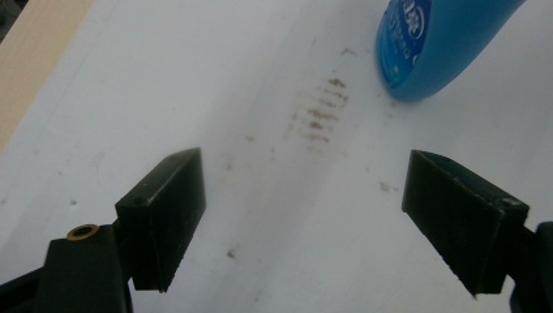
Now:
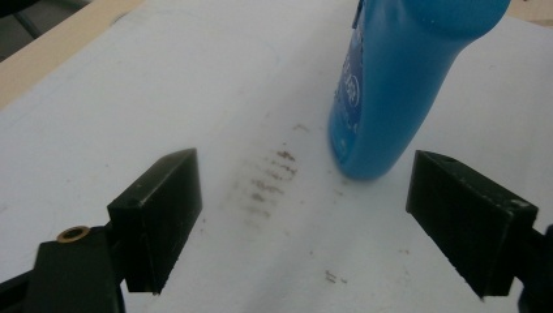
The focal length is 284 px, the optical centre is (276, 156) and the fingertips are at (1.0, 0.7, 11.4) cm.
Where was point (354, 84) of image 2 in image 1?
[417, 15]
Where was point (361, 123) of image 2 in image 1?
[422, 55]
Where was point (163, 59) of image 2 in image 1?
out of view
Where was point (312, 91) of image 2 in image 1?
[357, 10]
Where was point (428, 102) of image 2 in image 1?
[487, 39]
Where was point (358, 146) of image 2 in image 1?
[414, 75]
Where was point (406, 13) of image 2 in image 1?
out of view
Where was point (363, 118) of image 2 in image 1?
[424, 51]
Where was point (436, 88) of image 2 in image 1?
[499, 25]
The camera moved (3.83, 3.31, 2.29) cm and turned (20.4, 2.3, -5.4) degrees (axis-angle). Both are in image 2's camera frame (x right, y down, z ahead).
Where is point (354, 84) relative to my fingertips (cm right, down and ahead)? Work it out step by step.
In image 1: (417, 15)
Lens distortion: small
Without the rotation = (417, 15) rotated by (-20.4, -2.3, 5.4) degrees = (398, 139)
Disparity in y = 139 - 84 = 55 px
Pixels from centre = 139 - 156 = -17 px
Depth = (focal length * move down - pixels from centre * move ahead) / disparity = (284 * 3.31 - (-17) * 2.29) / 55 = (940.04 - (-38.93)) / 55 = 978.97 / 55 = 17.8 cm
Right of the camera = (x - centre x) * depth / focal length = (354 - 276) * 17.8 / 284 = 4.9 cm
Down from the camera = (y - centre y) * depth / focal length = (84 - 156) * 17.8 / 284 = -4.5 cm
From the fingertips = (right, down, depth) - fingertips = (4.9, -4.5, 17.8) - (1.0, 0.7, 11.4) = (3.9, -5.2, 6.4) cm
Between the fingers? no
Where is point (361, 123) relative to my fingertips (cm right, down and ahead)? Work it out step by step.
In image 1: (422, 55)
Lens distortion: small
Without the rotation = (422, 55) rotated by (-20.4, -2.3, 5.4) degrees = (405, 173)
Disparity in y = 173 - 123 = 50 px
Pixels from centre = 173 - 156 = 17 px
Depth = (focal length * move down - pixels from centre * move ahead) / disparity = (284 * 3.31 - 17 * 2.29) / 50 = (940.04 - 38.93) / 50 = 901.11 / 50 = 18.0 cm
Right of the camera = (x - centre x) * depth / focal length = (361 - 276) * 18.0 / 284 = 5.4 cm
Down from the camera = (y - centre y) * depth / focal length = (123 - 156) * 18.0 / 284 = -2.1 cm
From the fingertips = (right, down, depth) - fingertips = (5.4, -2.1, 18.0) - (1.0, 0.7, 11.4) = (4.4, -2.8, 6.6) cm
Between the fingers? no
